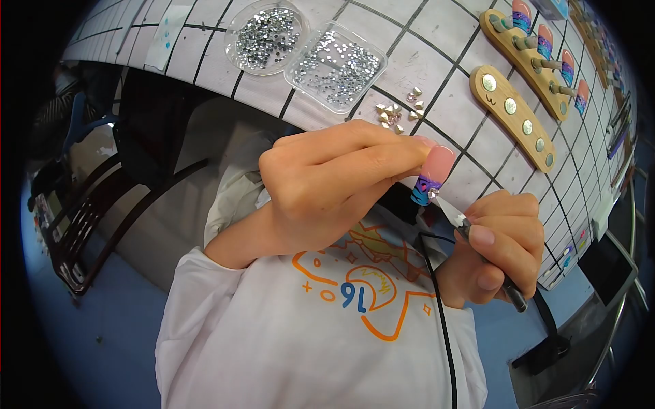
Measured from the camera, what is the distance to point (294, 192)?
80 mm

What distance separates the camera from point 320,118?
0.117 metres

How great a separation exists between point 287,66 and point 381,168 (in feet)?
0.278

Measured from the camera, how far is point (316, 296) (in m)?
0.183

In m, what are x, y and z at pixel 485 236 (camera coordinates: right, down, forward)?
(0.060, 0.011, 0.072)

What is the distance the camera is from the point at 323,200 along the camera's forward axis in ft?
0.270

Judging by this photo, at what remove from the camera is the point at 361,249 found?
269 mm

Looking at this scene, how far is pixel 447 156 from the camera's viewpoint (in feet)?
0.274

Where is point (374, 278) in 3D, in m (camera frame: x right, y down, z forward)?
(0.035, 0.077, 0.229)

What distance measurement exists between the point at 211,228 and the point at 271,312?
0.218 m

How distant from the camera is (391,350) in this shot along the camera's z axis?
155 mm

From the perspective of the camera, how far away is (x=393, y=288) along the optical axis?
0.223 meters

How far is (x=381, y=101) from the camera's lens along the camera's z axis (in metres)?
0.112

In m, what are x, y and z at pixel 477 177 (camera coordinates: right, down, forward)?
(0.100, -0.026, 0.133)
